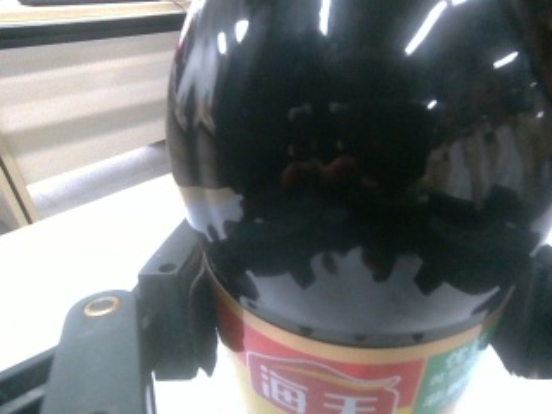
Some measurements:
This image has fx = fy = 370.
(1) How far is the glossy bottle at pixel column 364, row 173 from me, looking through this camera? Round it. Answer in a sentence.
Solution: The camera is 5 cm from the glossy bottle at pixel column 364, row 173.
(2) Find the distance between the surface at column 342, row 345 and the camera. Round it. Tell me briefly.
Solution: Estimated at 6 cm.
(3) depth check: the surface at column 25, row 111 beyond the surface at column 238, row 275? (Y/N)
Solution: Y
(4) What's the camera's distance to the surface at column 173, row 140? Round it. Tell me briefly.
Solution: 6 cm, roughly.
